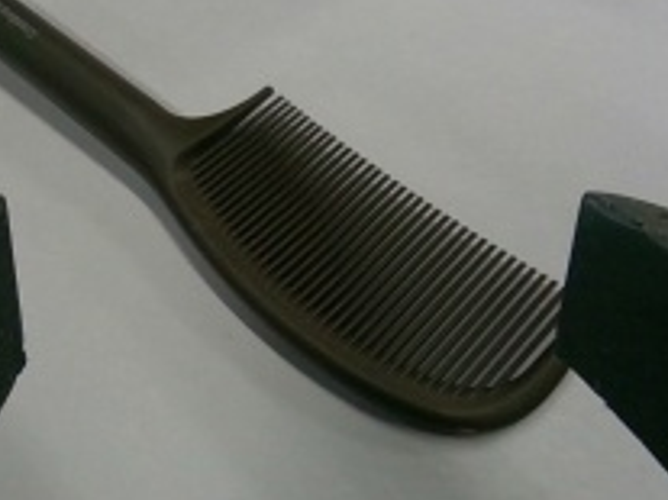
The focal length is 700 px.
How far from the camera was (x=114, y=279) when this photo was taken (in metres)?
0.174

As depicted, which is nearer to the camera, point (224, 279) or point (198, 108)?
point (224, 279)

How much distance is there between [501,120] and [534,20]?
4.1cm

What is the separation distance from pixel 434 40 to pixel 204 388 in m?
0.124

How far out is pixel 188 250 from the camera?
0.178m

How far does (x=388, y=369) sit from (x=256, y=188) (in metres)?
0.057

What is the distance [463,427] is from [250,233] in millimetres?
66

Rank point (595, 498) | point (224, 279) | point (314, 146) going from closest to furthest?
point (595, 498), point (224, 279), point (314, 146)

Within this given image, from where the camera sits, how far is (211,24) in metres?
0.223

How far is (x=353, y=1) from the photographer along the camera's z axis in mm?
225

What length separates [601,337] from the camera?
10.0 cm

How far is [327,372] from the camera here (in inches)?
6.18

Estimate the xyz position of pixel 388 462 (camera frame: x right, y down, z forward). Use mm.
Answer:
(11, 44, 148)

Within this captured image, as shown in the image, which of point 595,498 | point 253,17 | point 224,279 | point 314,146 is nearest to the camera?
point 595,498

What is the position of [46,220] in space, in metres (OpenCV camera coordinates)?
(-0.079, -0.008, 0.184)

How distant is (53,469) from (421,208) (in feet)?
0.350

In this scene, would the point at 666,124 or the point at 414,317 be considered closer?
the point at 414,317

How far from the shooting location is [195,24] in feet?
0.732

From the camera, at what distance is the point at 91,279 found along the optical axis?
0.174 metres

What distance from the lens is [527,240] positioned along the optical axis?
17.5 cm

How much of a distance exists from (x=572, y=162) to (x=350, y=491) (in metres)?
0.101

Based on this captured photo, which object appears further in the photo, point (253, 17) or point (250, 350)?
point (253, 17)

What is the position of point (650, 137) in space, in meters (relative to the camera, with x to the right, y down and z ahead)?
(0.080, -0.029, 0.191)
